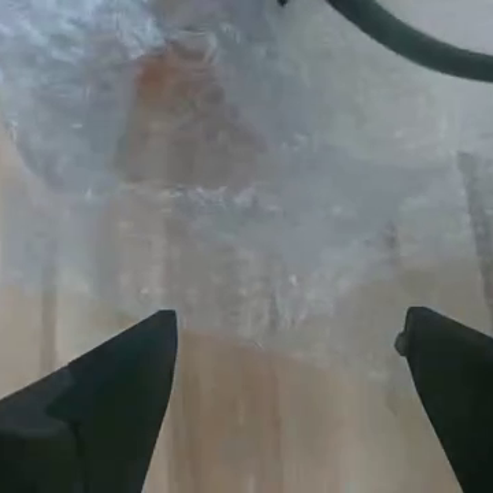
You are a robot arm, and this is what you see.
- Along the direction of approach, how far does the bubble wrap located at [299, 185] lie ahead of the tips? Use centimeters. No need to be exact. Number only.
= 14
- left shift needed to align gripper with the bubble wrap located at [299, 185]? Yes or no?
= no
